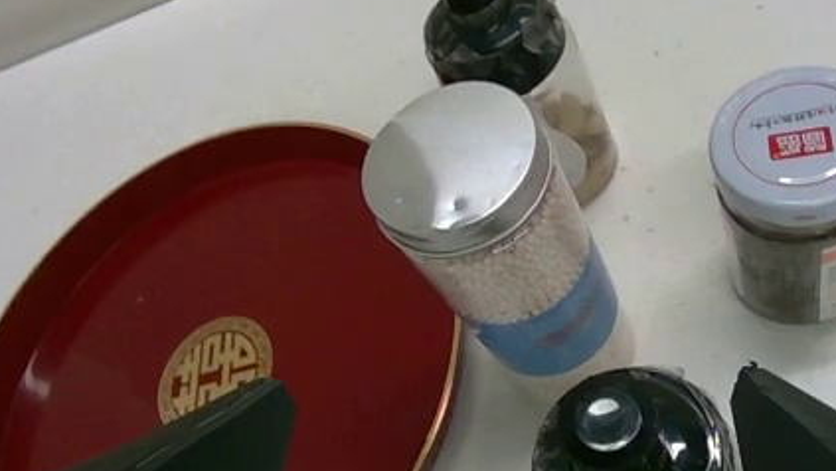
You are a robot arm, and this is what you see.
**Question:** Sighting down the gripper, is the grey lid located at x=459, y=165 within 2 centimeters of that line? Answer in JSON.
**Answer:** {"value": false}

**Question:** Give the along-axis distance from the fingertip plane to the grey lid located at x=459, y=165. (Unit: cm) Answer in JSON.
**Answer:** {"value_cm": 9.6}

